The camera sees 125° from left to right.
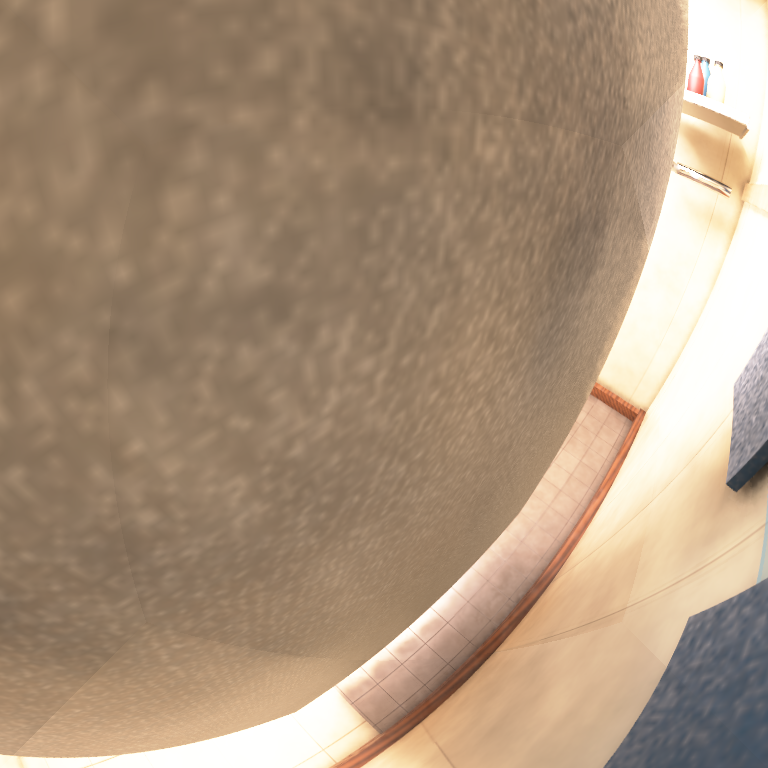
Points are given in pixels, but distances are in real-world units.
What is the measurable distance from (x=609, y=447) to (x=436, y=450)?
5.451 feet

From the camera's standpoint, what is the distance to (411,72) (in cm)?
4.4

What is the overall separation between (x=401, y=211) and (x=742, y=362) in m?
0.698

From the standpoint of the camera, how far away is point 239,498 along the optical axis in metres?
0.072

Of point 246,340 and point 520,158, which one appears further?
point 520,158

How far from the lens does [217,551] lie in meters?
0.076

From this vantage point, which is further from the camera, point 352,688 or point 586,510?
point 586,510

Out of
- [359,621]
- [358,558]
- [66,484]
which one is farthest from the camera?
[359,621]

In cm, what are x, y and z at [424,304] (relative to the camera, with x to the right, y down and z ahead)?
(1.0, -1.9, 8.3)

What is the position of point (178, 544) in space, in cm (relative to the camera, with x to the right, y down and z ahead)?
(-4.7, 3.6, 6.5)

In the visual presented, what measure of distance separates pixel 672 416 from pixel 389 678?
3.783ft

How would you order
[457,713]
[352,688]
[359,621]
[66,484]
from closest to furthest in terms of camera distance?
1. [66,484]
2. [359,621]
3. [457,713]
4. [352,688]

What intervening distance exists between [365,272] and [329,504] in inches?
2.78

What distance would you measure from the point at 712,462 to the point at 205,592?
1.948 ft

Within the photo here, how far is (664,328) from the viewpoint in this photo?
1.230 meters

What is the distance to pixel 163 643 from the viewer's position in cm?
7.8

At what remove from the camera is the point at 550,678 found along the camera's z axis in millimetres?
342

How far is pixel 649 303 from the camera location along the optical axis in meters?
1.242

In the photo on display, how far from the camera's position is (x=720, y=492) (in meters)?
0.271

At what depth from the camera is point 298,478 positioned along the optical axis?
0.276 ft

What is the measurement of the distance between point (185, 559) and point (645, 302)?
1759mm

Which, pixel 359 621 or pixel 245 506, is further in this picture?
pixel 359 621

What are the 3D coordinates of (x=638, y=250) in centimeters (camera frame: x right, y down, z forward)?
(28.5, -14.9, 30.2)
